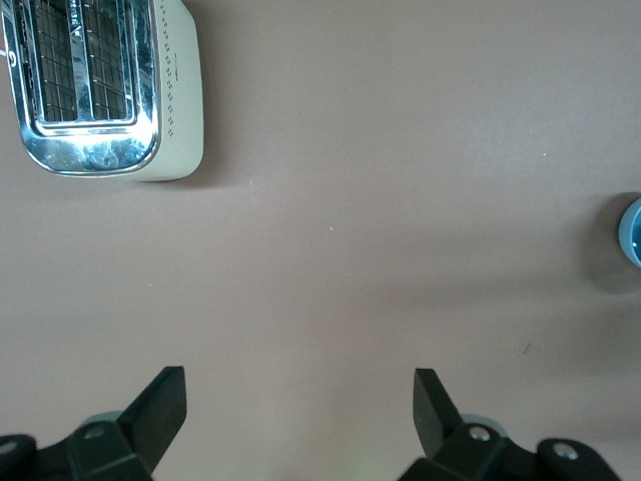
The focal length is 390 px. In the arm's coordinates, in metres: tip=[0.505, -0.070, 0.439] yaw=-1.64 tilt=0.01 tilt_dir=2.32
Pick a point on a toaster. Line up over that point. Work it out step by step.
Toaster: at (101, 84)
Spot straight below the gripper: (318, 258)
Error right in the picture ≈ -0.232 m
Error up in the picture ≈ 0.217 m
Picture right, in the arm's axes = (cos(yaw), sin(yaw)) = (cos(-1.64), sin(-1.64)) = (-0.069, -0.998)
Picture up, in the arm's axes = (-sin(yaw), cos(yaw)) = (0.998, -0.069)
Move = error right · picture right + error up · picture up = -0.232 · (-0.069, -0.998) + 0.217 · (0.998, -0.069) = (0.233, 0.217) m
Goal = tip + move = (0.505, -0.070) + (0.233, 0.217) = (0.738, 0.147) m
Distance to move = √(0.233² + 0.217²) = 0.318 m
Lined up to begin with (within 0.02 m)? 0.318 ≥ 0.02, so no
